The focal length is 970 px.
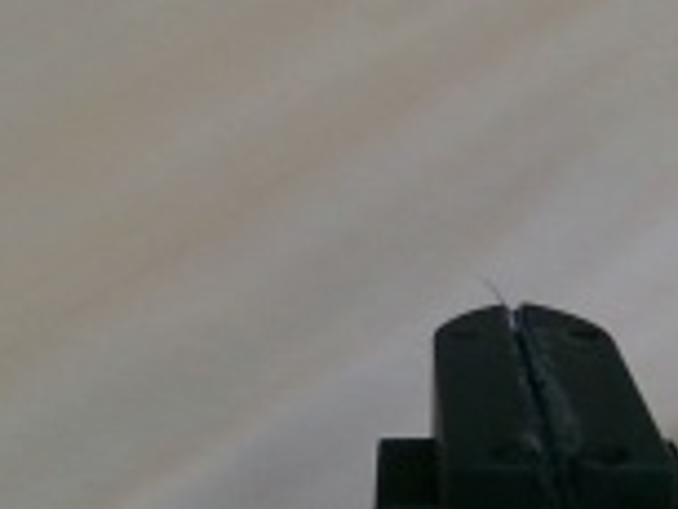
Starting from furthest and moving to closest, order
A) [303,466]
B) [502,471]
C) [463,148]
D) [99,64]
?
[99,64] > [463,148] > [303,466] > [502,471]

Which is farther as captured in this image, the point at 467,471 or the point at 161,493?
the point at 161,493

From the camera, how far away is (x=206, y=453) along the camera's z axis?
0.513 ft

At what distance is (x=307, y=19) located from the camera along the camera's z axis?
0.203m

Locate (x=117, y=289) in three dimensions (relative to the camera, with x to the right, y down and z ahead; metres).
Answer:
(-0.039, 0.007, 0.175)

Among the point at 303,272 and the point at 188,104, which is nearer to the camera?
the point at 303,272

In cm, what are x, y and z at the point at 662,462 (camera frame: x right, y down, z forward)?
(2.7, 1.7, 7.8)

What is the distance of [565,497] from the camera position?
7.8cm

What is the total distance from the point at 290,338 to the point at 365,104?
0.169ft

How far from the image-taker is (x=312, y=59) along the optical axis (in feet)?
0.647

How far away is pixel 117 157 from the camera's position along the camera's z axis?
0.623 ft

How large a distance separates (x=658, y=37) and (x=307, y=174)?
75 mm

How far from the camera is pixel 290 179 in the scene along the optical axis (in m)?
0.183

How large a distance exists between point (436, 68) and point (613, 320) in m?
0.064

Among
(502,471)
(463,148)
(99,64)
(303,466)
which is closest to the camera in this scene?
(502,471)

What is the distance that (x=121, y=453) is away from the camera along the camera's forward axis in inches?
6.24

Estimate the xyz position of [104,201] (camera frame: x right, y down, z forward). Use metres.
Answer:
(-0.043, -0.010, 0.185)

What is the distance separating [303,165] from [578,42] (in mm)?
61

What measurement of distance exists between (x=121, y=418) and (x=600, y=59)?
11.3cm

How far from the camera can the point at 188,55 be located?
0.202 metres

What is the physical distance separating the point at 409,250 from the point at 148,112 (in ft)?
0.200

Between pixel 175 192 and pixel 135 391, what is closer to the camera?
pixel 135 391

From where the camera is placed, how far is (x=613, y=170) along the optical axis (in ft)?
0.574
